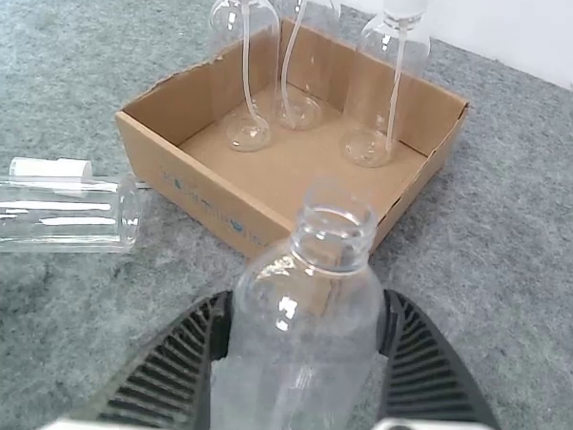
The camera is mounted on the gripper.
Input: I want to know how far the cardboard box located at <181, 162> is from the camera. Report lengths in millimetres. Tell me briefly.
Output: Roughly 229 millimetres.
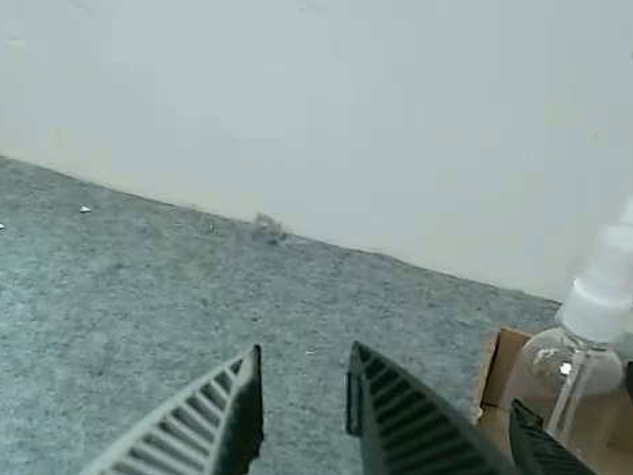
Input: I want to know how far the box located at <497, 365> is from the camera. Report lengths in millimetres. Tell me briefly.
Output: Roughly 336 millimetres.
